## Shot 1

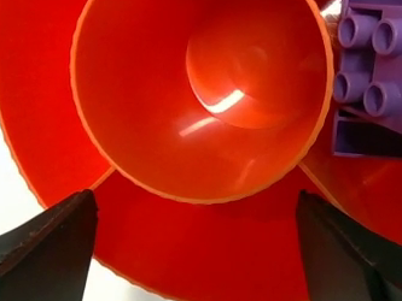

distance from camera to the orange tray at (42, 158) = 160 mm
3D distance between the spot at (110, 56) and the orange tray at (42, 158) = 48 mm
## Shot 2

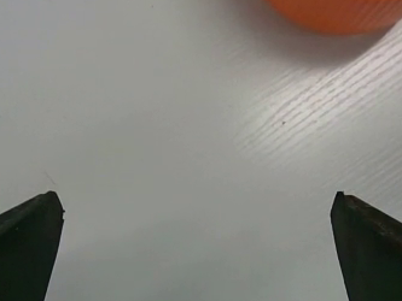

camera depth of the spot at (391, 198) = 329 mm
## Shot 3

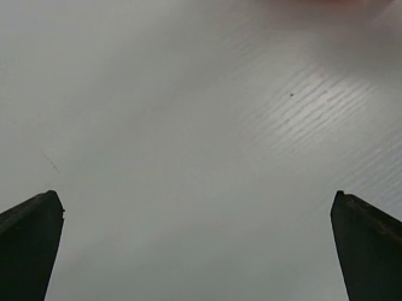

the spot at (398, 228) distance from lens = 108 mm
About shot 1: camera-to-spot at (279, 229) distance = 165 mm
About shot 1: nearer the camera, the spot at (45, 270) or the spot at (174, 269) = The spot at (45, 270)
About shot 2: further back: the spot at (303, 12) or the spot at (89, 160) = The spot at (89, 160)
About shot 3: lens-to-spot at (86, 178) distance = 330 mm
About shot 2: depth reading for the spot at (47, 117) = 348 mm
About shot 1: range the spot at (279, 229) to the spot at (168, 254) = 39 mm
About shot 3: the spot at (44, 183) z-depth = 333 mm
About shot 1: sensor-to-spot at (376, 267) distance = 85 mm
